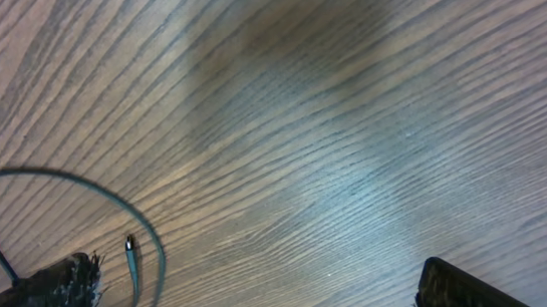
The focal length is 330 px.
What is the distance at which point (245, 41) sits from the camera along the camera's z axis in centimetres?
17.7

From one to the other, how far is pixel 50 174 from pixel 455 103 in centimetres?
27.1

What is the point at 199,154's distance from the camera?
0.700 ft

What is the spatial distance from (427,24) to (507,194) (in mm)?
127

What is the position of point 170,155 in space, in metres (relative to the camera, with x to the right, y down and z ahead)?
(-0.069, 0.001, 0.215)

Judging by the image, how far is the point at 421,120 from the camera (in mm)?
194

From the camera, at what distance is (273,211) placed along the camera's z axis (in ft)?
0.766

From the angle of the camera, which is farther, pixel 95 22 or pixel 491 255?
pixel 491 255

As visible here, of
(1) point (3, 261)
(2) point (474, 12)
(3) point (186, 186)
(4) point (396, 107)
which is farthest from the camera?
(1) point (3, 261)

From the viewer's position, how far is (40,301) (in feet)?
0.222

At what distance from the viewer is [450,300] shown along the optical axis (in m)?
0.081

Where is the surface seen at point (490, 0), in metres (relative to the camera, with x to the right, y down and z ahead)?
(0.106, -0.075, 0.162)

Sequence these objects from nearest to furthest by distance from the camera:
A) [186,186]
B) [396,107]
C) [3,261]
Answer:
[396,107] < [186,186] < [3,261]

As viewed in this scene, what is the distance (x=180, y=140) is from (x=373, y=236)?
6.03 inches

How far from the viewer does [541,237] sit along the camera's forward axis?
23.2cm

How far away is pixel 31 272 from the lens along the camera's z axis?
0.926 feet

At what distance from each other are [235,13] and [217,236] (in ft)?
0.523

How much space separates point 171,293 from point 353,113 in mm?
222

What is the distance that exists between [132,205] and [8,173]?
3.66 inches

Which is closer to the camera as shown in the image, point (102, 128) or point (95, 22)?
point (95, 22)

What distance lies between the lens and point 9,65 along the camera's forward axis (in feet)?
0.623

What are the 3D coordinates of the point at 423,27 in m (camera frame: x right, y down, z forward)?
(0.077, -0.065, 0.169)
